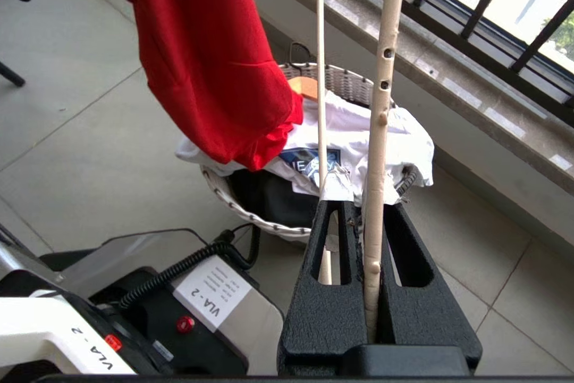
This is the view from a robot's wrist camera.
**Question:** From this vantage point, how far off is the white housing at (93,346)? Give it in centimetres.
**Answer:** 35.8

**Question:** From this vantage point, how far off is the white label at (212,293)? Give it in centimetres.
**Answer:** 60.2

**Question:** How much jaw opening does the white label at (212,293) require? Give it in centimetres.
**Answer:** 10.2

